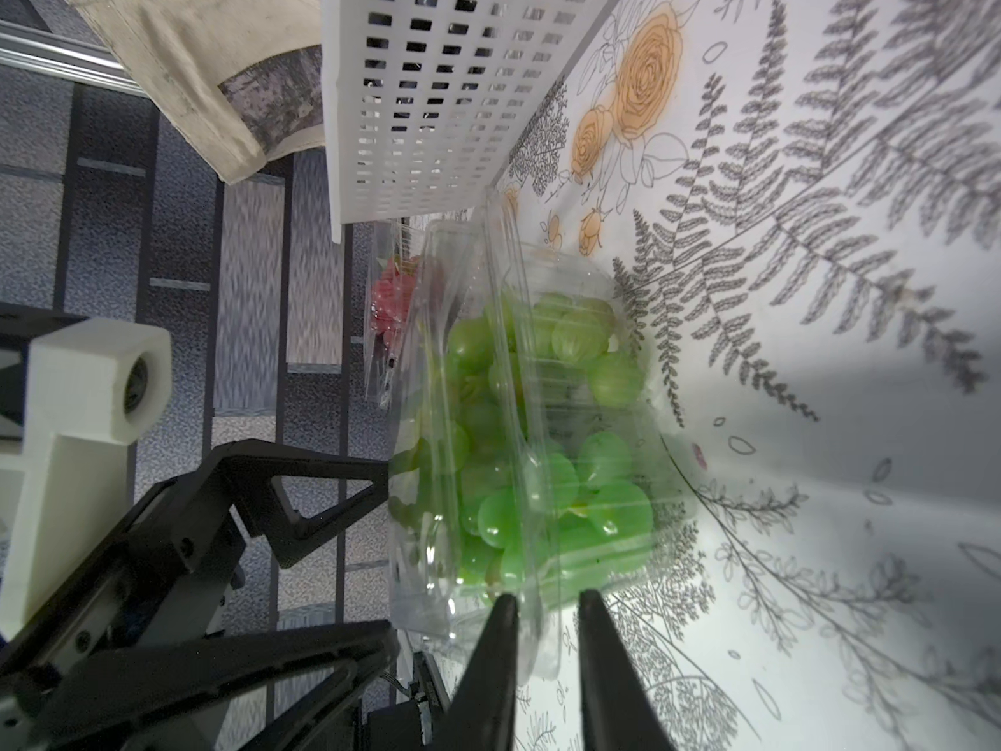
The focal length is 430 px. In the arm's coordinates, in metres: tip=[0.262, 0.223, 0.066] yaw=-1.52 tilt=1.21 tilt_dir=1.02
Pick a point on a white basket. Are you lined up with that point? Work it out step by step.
White basket: at (444, 62)
Going straight down, the gripper lands at: (733, 578)
Gap right in the image ≈ -0.079 m
Gap up in the image ≈ 0.179 m
Image right, in the arm's axes = (cos(yaw), sin(yaw)) = (cos(-1.52), sin(-1.52)) = (0.051, -0.999)
Image up, in the arm's axes = (-sin(yaw), cos(yaw)) = (0.999, 0.051)
Move = gap right × image right + gap up × image up = -0.079 × (0.051, -0.999) + 0.179 × (0.999, 0.051) = (0.175, 0.088) m
New position = tip + move = (0.262, 0.223) + (0.175, 0.088) = (0.437, 0.311) m
Length of the move = √(0.175² + 0.088²) = 0.196 m
Lined up (within 0.02 m)? 0.196 ≥ 0.02, so no
